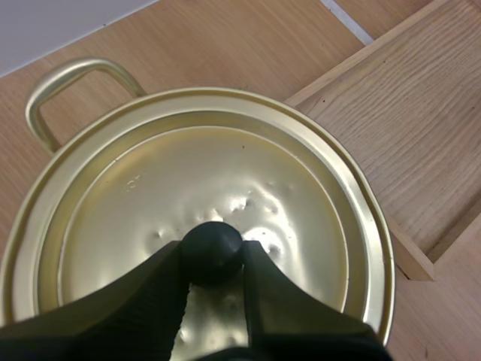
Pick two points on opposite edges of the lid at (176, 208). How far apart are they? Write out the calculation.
Physical size ≈ 16.2 cm
Endpoints: (25, 201), (383, 219)
Apparent size = √((383 − 25)² + (219 − 201)²) = 358 px
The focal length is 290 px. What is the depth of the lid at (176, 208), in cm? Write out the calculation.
Depth = focal length × physical size ÷ apparent size = 290 × 16.2 ÷ 358 = 13.1 cm
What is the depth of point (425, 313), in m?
0.209
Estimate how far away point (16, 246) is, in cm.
11.9
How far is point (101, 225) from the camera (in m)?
0.130
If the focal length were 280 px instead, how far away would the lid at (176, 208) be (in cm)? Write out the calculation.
Depth = focal length × physical size ÷ apparent size = 280 × 16.2 ÷ 358 = 12.7 cm
